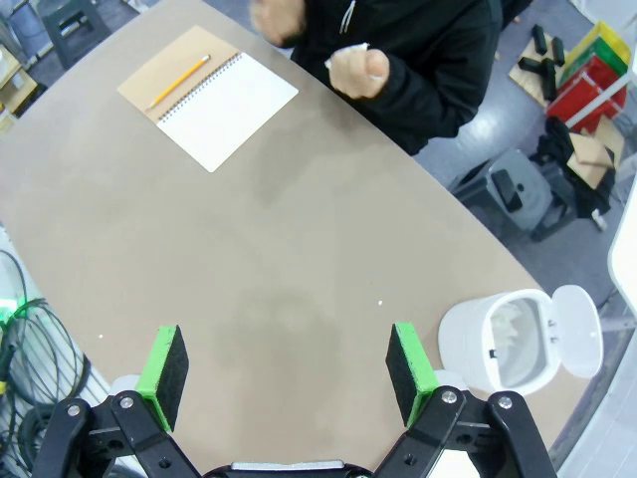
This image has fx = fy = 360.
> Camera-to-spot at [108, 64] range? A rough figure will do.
57 cm.
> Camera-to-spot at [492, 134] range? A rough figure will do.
167 cm.
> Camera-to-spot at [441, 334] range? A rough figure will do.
51 cm.
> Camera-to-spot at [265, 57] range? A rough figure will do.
60 cm.
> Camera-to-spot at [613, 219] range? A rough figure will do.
168 cm.
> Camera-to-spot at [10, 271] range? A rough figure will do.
58 cm.
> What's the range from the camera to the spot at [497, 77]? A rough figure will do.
178 cm.
